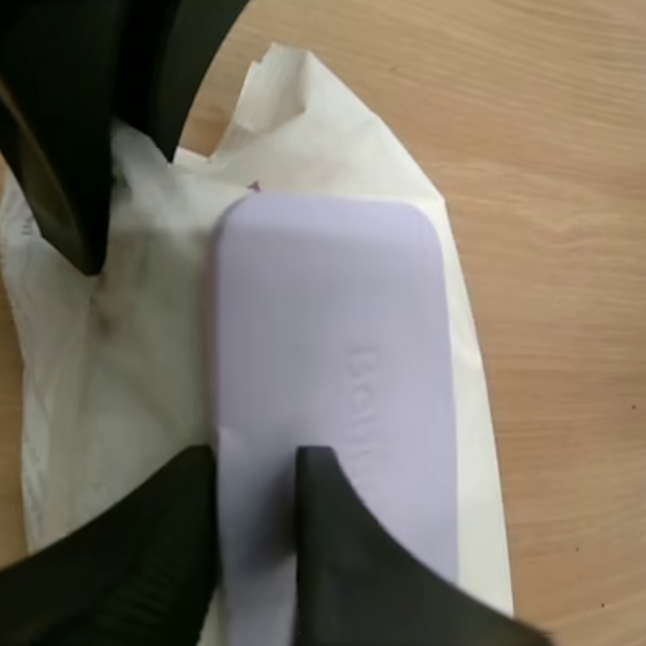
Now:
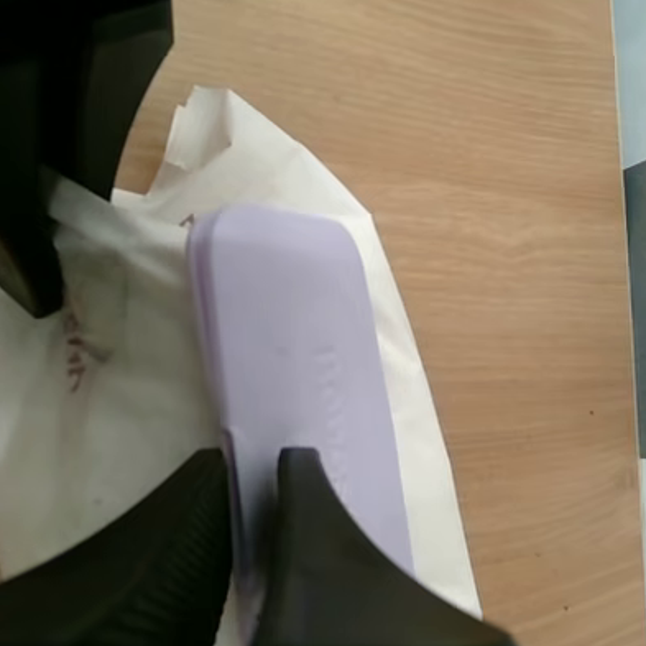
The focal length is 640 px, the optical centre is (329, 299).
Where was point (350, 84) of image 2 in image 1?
[409, 56]
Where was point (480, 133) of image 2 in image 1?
[535, 115]
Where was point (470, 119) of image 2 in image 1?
[526, 99]
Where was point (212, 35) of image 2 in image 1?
out of view
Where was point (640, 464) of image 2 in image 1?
out of view
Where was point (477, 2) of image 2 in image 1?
out of view
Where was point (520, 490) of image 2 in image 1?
[561, 483]
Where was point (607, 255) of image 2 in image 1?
out of view
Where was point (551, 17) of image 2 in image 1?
out of view
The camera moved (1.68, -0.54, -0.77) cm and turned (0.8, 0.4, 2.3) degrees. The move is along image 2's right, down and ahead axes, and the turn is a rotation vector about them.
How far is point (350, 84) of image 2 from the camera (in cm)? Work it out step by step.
In image 1: (409, 56)
Lens distortion: small
Without the rotation = (409, 56) rotated by (-0.8, -0.4, -2.3) degrees = (394, 63)
Disparity in x = 394 - 350 = 44 px
Pixels from centre = 394 - 329 = 65 px
Depth = (focal length * move right - pixels from centre * move ahead) / disparity = (640 * 1.68 - 65 * (-0.77)) / 44 = (1075.2 - (-50.05)) / 44 = 1125.25 / 44 = 25.6 cm
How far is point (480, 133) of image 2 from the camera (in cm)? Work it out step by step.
In image 1: (535, 115)
Lens distortion: small
Without the rotation = (535, 115) rotated by (-0.8, -0.4, -2.3) degrees = (522, 117)
Disparity in x = 522 - 480 = 42 px
Pixels from centre = 522 - 329 = 193 px
Depth = (focal length * move right - pixels from centre * move ahead) / disparity = (640 * 1.68 - 193 * (-0.77)) / 42 = (1075.2 - (-148.61)) / 42 = 1223.81 / 42 = 29.1 cm
